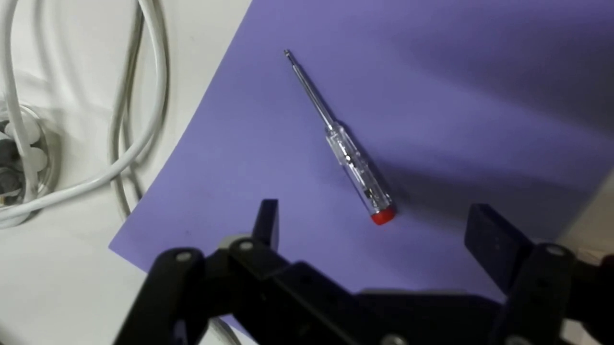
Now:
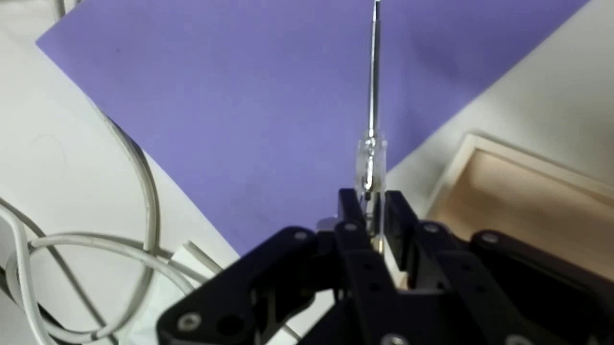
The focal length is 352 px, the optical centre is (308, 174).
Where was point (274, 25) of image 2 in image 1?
[340, 177]
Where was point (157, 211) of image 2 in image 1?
out of view
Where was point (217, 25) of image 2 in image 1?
[281, 189]
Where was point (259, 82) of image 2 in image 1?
[337, 235]
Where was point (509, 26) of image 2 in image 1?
[593, 131]
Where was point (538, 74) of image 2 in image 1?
out of view
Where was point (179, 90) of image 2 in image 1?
hidden
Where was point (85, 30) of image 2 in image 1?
[152, 222]
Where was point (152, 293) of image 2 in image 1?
out of view
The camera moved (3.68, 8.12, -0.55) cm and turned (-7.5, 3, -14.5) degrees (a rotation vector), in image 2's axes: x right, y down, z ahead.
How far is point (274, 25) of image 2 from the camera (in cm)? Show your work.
Match in image 1: (340, 177)
Lens distortion: small
Without the rotation = (340, 177) rotated by (7.5, -3, 14.5) degrees = (326, 137)
Parallax in y = 137 - 25 = 112 px
Pixels from centre = 137 - 174 = -37 px
Depth = (focal length * move down - pixels from centre * move ahead) / parallax = (352 * 8.12 - (-37) * (-0.55)) / 112 = (2858.24 - 20.35) / 112 = 2837.89 / 112 = 25.3 cm
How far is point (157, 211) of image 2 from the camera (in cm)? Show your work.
Match in image 1: out of view, so can't triangulate
Depth ≈ 30.1 cm
